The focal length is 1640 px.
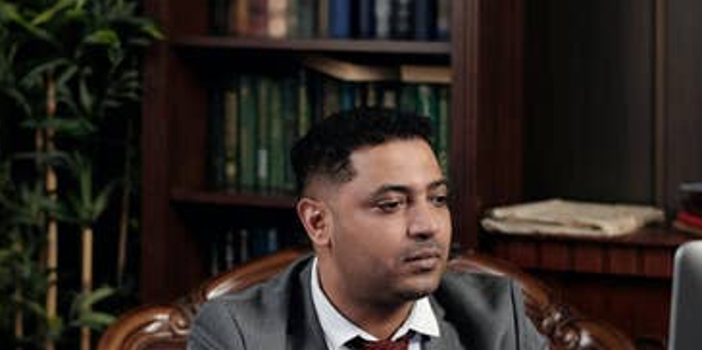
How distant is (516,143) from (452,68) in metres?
0.41

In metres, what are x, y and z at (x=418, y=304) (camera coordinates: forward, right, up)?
(2.19, 0.09, -0.17)

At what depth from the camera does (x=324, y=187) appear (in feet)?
7.19

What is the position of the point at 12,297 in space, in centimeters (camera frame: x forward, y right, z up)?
(371, -77, -28)

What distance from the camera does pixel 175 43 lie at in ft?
11.8

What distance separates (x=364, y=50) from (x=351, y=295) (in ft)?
4.51

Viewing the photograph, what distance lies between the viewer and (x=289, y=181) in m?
3.64

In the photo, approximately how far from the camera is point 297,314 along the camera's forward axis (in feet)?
7.14

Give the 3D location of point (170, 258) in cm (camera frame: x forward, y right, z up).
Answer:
(366, -41, -19)

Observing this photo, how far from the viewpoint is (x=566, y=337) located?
254 centimetres

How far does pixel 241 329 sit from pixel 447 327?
0.28 meters

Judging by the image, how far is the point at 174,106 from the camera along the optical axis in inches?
143

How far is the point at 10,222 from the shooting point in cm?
366

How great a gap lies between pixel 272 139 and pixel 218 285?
1117 mm

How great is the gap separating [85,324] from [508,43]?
113 cm

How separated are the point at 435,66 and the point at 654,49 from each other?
0.51 meters

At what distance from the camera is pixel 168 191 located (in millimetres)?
3620

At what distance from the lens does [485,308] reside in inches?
87.0

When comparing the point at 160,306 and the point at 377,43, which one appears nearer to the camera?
the point at 160,306

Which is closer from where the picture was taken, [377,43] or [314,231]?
[314,231]
